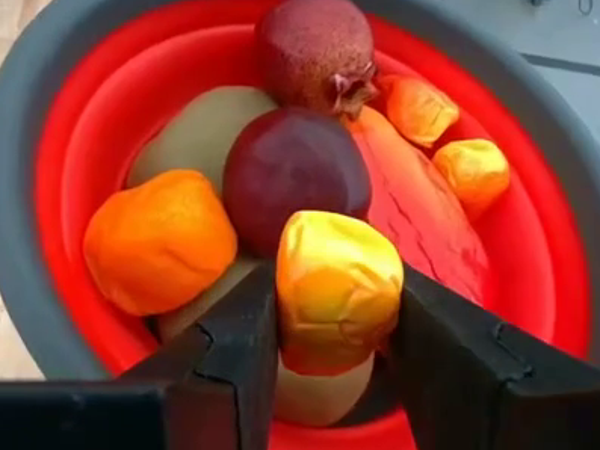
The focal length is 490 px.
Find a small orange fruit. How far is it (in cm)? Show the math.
Location: (470, 163)
Opposite edges: (457, 141), (494, 199)
Span in the image = sqrt((494 - 457)^2 + (199 - 141)^2) = 69 px
Physical span ≈ 2.8 cm
Depth = focal length * physical span / span in the image = 490 * 2.8 / 69 = 19.9 cm
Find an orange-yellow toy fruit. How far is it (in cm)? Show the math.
Location: (340, 263)
Opposite edges: (340, 215), (340, 373)
Span in the image = 373 - 215 = 158 px
Physical span ≈ 3.1 cm
Depth = focal length * physical span / span in the image = 490 * 3.1 / 158 = 9.6 cm
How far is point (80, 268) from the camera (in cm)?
12.9
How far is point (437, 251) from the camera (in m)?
0.164
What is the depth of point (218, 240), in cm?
13.5
